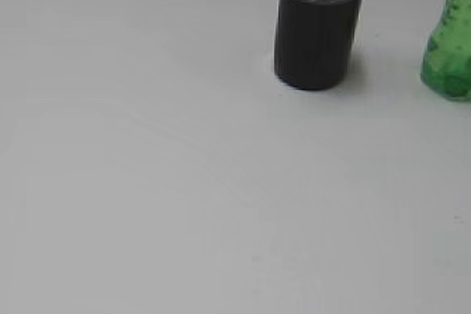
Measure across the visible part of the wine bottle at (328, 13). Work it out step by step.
Physical span ~ 5.6 cm
Opposite edges: (279, 8), (357, 16)
Span in pixels = sqrt((357 - 279)**2 + (16 - 8)**2) = 78 px
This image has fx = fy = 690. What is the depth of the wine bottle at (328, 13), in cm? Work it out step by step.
Depth = focal length * physical span / span in pixels = 690 * 5.6 / 78 = 49.5 cm
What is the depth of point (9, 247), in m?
0.427
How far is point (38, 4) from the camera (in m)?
0.599
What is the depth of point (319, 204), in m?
0.460
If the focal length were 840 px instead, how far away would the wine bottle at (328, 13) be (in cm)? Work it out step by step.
Depth = focal length * physical span / span in pixels = 840 * 5.6 / 78 = 60.3 cm
